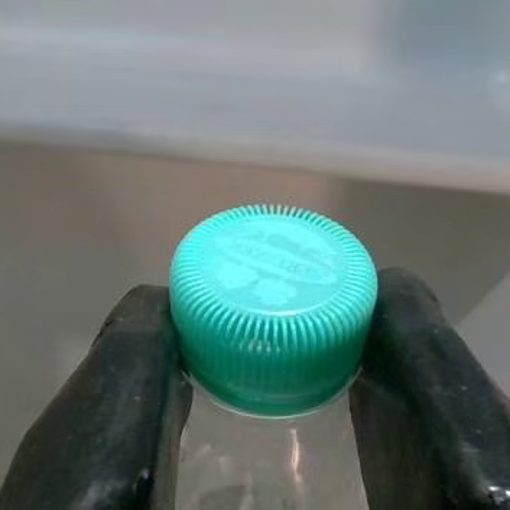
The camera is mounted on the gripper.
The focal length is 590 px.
the green cap near (x=273, y=285) est. width (meters): 0.028
